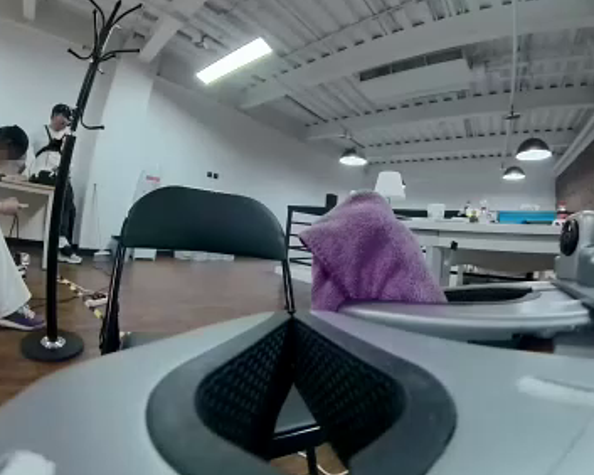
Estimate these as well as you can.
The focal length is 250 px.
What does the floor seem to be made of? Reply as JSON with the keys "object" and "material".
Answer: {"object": "floor", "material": "wood or wood-look flooring"}
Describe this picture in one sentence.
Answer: A wide-angle view of a large white room with an exposed ceiling, showing a dark folding chair, a purple cloth draped over a grey surface, a black coat stand, and people on the left.
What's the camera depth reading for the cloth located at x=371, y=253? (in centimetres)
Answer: 13 cm
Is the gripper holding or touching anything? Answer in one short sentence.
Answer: No gripper fingers can be clearly made out, so I can't see it holding anything.
